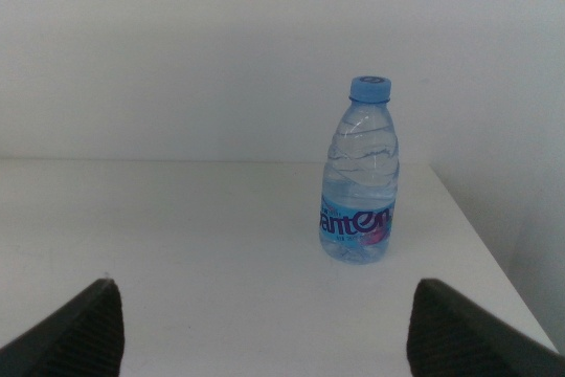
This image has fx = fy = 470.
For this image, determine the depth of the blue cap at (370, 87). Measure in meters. About 0.38 m
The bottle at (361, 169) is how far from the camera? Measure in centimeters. About 40 cm
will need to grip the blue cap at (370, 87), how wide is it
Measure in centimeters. About 3 cm
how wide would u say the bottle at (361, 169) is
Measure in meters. About 0.06 m
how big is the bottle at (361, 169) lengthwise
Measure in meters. About 0.17 m
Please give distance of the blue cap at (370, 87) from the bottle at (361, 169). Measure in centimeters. About 7 cm
